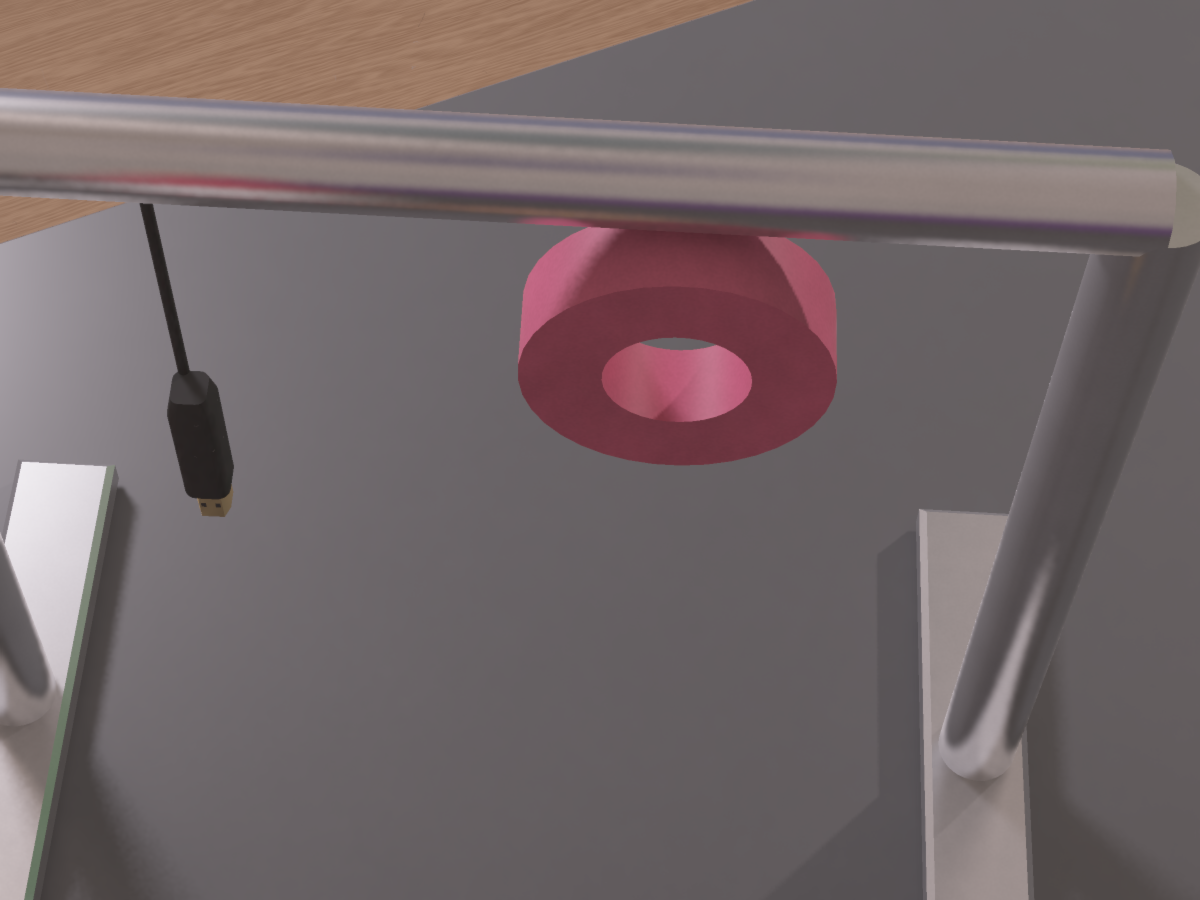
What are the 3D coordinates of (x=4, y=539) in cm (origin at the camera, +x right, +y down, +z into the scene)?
(-17.9, 2.7, 73.3)

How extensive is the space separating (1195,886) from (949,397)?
0.577ft

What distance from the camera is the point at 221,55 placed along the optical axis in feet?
6.170

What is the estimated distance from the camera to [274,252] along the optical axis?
2.647ft

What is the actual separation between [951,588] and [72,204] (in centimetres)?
120.1

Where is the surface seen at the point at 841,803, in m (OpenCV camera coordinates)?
(0.070, 0.102, 0.705)

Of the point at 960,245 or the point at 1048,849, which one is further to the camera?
the point at 1048,849

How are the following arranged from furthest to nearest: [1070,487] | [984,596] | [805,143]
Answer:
1. [984,596]
2. [1070,487]
3. [805,143]

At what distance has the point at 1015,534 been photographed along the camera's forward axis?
591 millimetres

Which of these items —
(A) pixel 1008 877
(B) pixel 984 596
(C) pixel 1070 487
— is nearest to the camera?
(C) pixel 1070 487

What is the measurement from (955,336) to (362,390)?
19.3cm

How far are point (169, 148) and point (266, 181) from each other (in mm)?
20

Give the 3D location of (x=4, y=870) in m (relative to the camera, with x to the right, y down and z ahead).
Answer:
(-0.165, 0.117, 0.676)

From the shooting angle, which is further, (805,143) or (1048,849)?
(1048,849)

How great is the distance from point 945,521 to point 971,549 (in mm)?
12

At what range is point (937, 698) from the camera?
2.329 feet

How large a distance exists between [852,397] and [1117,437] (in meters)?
0.240

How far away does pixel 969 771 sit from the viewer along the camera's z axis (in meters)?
0.692

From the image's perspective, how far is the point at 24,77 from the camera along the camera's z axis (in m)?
1.865

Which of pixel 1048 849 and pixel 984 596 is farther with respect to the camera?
pixel 1048 849

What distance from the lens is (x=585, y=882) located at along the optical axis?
2.265 ft

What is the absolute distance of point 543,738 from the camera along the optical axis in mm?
714

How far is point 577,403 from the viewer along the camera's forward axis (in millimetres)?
527
